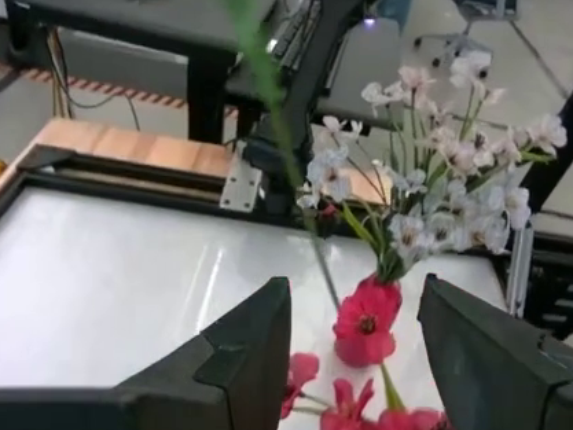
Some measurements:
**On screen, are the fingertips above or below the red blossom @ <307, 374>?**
Above.

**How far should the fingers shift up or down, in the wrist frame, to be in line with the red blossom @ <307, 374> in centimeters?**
Down by 8.8cm.

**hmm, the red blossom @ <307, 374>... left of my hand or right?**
Left.

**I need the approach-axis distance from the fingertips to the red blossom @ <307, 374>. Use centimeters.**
7.8cm.

